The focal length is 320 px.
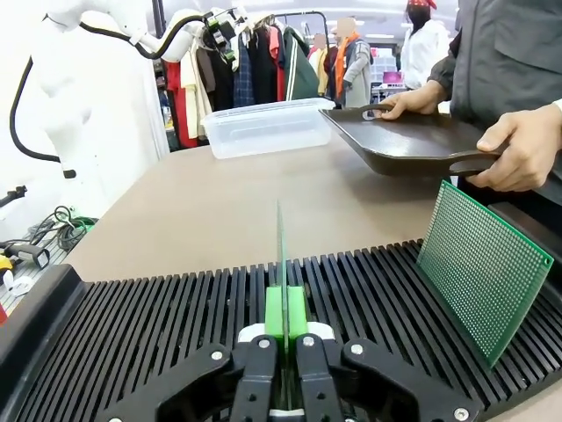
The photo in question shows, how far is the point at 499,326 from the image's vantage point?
146mm

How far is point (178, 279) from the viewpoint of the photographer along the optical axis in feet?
0.891

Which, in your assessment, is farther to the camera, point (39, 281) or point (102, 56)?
point (102, 56)

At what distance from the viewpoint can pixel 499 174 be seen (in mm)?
285

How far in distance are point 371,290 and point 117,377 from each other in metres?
0.194

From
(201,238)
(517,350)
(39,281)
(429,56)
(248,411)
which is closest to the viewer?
(248,411)

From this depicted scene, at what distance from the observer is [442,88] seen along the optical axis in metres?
0.568

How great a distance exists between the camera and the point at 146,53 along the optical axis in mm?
798

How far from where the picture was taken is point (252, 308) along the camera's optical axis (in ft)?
0.747

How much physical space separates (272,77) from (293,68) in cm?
14.8

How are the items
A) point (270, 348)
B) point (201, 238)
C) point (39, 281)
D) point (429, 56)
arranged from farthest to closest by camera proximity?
point (429, 56) > point (201, 238) > point (39, 281) > point (270, 348)

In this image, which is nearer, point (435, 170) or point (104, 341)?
point (104, 341)

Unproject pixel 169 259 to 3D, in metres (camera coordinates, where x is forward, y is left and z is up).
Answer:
(0.342, 0.127, -0.047)

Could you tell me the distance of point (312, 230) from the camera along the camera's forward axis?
0.371m

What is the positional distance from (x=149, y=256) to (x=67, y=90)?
27.05 inches

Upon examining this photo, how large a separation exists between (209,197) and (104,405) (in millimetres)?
403

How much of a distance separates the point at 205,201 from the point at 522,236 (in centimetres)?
44.9

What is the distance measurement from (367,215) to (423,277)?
0.165 meters

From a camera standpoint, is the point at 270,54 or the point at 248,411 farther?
the point at 270,54

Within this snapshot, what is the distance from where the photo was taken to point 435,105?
0.596 meters

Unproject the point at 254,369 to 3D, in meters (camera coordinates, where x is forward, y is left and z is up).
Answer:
(0.101, 0.009, -0.053)

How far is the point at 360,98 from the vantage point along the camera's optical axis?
3062mm

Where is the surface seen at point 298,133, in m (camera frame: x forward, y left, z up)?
(0.732, -0.039, 0.201)
